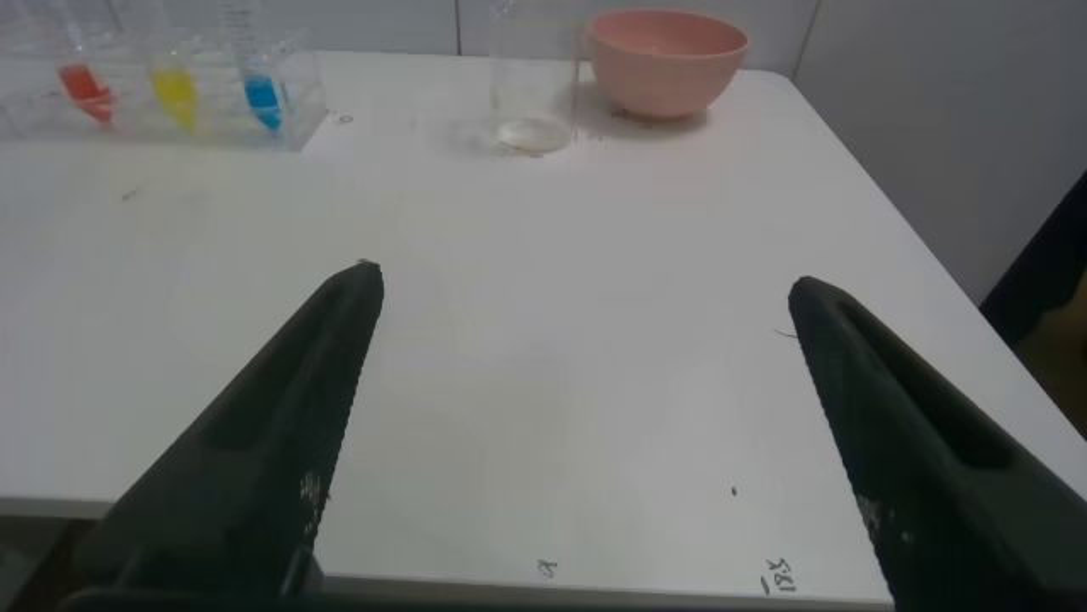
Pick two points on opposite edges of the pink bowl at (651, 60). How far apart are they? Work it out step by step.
True size ≈ 12.6 cm
Edges: (593, 64), (739, 64)
Size in the image = 739 − 593 = 146 px
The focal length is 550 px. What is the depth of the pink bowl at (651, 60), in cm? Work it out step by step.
Depth = focal length × true size / size in the image = 550 × 12.6 / 146 = 47.5 cm
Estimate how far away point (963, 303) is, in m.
0.346
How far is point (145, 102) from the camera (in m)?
0.479
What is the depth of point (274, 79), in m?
0.437
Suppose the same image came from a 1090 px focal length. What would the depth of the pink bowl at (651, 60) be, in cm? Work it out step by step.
Depth = focal length × true size / size in the image = 1090 × 12.6 / 146 = 94.1 cm
